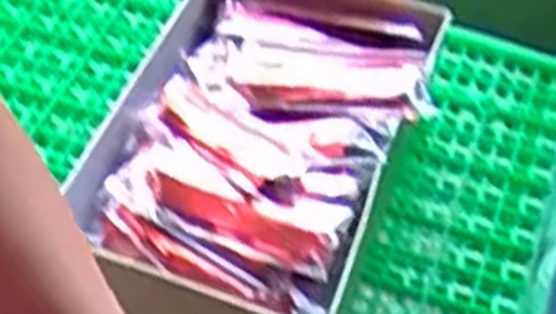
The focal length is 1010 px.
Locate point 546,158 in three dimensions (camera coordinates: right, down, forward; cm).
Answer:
(23.3, 0.1, 88.2)

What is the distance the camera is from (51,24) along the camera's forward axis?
3.146 ft

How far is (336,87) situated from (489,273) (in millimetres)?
187

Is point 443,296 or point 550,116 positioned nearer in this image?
point 443,296

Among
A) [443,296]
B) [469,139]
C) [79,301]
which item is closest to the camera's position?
[79,301]

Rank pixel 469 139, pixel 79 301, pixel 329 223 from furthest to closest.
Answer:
pixel 469 139 > pixel 329 223 > pixel 79 301

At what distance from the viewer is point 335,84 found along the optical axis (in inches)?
30.45

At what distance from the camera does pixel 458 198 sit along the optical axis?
33.54 inches

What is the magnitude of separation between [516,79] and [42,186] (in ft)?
2.00

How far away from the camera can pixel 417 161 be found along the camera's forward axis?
2.979 ft

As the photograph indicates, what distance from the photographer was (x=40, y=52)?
937mm

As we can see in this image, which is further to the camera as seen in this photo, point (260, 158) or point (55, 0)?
point (55, 0)

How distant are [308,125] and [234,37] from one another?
134 mm

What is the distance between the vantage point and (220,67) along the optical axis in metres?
0.78

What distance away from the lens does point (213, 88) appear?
774mm

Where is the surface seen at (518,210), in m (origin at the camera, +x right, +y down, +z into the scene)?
(0.197, 0.044, 0.833)

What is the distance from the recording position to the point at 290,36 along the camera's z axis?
81.0cm

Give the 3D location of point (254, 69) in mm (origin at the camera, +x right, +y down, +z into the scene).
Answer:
(-18, -67, 780)

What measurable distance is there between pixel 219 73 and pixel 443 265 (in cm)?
23.1

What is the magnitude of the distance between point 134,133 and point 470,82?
34.3 centimetres

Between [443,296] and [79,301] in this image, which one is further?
[443,296]

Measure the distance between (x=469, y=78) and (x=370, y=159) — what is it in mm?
287

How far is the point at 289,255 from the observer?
66.9 centimetres
